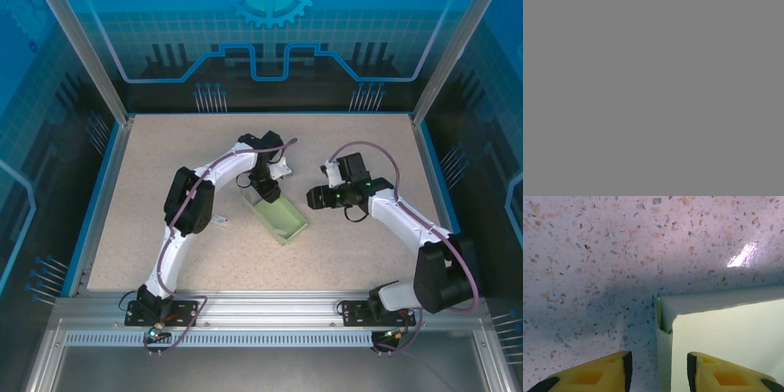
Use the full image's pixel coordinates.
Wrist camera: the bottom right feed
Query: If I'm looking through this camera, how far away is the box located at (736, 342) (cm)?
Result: approximately 12.6 cm
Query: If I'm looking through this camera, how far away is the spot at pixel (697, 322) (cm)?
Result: approximately 11.3 cm
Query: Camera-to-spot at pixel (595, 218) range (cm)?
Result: approximately 9.0 cm
